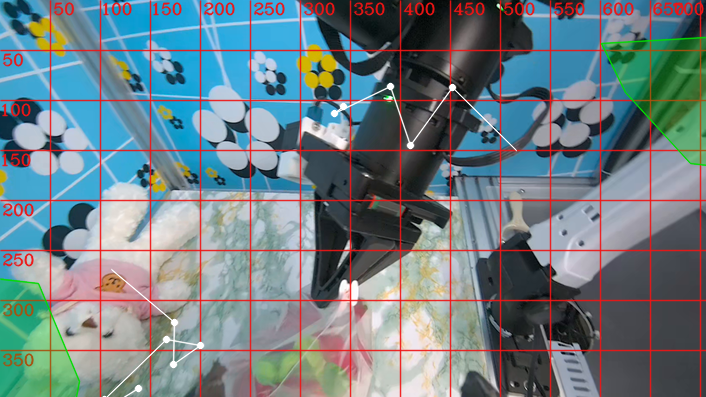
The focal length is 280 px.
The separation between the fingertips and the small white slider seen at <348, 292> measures ten centimetres.
